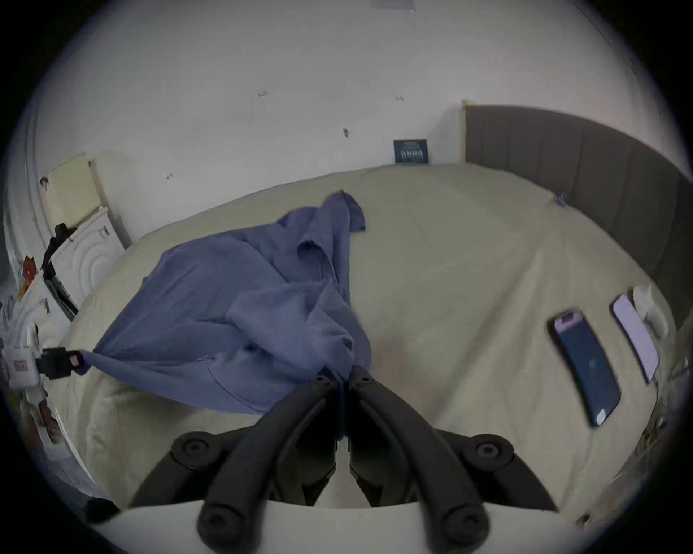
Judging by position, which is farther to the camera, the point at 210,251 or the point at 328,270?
the point at 210,251

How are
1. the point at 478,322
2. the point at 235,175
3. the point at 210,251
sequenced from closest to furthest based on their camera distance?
the point at 478,322, the point at 210,251, the point at 235,175

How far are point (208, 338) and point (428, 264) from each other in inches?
11.43

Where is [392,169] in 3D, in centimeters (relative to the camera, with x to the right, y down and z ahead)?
(18.6, -43.5, 73.8)

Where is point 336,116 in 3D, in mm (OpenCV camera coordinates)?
(-45, -731, 743)

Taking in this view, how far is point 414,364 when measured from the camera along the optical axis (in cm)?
16.9

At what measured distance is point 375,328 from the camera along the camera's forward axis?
0.21 metres

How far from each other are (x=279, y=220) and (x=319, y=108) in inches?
28.28

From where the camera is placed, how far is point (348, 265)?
28.3 cm

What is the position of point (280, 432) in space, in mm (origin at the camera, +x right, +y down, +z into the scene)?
(-22, 51, 52)

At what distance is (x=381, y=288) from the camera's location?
0.810ft

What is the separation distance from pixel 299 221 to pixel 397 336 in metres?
0.28

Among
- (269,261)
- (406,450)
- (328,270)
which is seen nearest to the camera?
(406,450)

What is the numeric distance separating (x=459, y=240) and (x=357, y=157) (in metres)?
0.79

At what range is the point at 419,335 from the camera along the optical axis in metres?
0.19

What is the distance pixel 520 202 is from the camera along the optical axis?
1.167ft

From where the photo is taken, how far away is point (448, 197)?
0.43 m

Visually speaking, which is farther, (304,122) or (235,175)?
(235,175)

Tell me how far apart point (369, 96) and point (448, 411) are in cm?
108.7

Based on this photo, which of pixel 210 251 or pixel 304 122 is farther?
pixel 304 122

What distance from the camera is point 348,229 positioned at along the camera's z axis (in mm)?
342

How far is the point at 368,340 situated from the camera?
19.6cm

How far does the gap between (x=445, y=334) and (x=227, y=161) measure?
1120 millimetres
